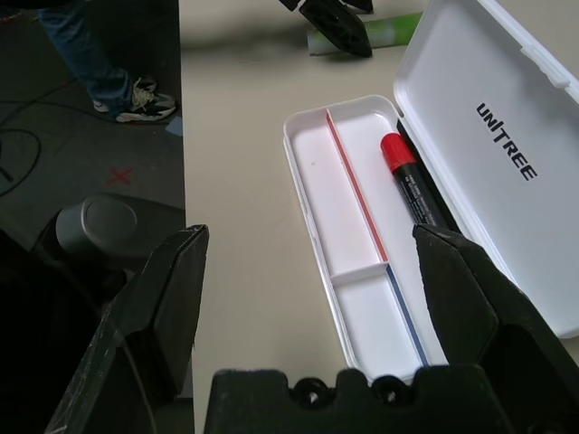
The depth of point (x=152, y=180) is 1.23 meters.
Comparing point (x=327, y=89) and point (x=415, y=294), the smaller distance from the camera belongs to point (x=415, y=294).
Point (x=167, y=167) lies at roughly 1.25 meters from the camera.
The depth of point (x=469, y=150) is 0.21 meters.
